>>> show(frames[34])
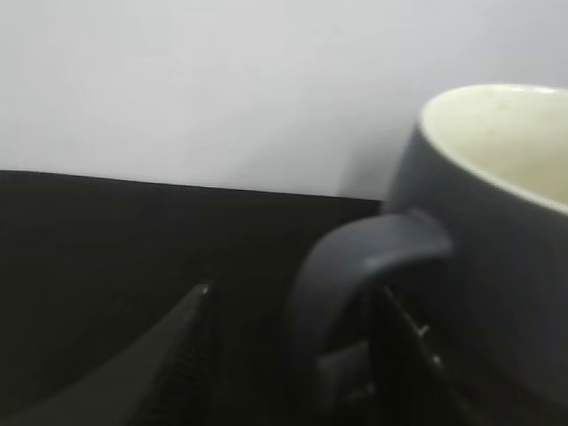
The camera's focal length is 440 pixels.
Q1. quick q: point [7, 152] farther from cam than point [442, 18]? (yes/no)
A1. Yes.

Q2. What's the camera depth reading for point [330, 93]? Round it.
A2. 24 centimetres.

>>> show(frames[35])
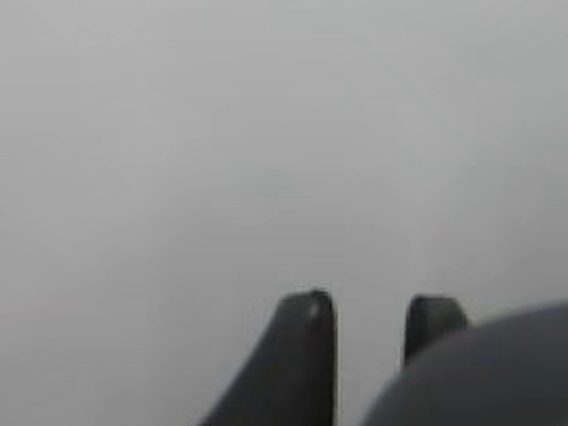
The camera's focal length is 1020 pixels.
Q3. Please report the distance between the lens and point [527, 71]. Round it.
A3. 38 centimetres.

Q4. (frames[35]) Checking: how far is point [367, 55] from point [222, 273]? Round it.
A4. 10 centimetres.

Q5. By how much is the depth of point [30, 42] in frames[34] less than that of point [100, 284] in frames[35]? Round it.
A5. 16 centimetres.

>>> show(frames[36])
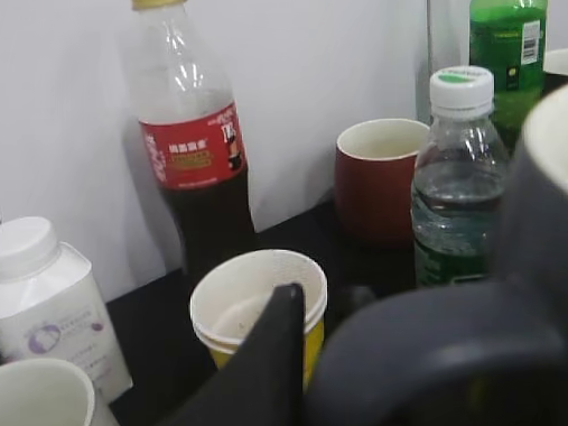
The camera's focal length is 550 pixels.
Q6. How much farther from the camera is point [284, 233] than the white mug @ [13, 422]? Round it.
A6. 19 centimetres.

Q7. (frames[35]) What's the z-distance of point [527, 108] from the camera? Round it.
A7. 38 centimetres.

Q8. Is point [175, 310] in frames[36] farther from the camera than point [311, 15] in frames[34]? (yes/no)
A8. Yes.

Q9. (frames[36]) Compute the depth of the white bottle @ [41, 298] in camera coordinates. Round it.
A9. 27 centimetres.

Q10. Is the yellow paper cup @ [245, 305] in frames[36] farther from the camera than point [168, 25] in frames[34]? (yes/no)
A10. Yes.

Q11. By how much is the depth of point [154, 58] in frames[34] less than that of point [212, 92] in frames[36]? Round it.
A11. 6 centimetres.

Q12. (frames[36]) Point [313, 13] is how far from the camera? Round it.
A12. 40 centimetres.

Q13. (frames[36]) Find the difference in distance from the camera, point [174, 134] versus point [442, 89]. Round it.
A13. 5 centimetres.

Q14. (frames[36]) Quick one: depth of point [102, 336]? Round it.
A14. 29 centimetres.

